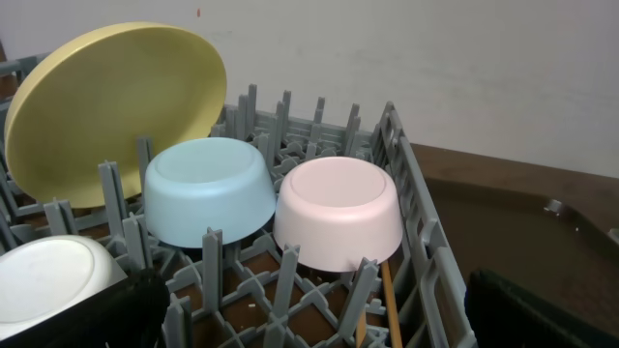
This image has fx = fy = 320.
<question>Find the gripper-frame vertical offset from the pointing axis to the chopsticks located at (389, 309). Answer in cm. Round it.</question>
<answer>down by 14 cm</answer>
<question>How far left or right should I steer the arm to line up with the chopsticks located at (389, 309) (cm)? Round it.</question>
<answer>right by 7 cm</answer>
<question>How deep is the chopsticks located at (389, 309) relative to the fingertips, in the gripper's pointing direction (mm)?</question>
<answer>115 mm</answer>
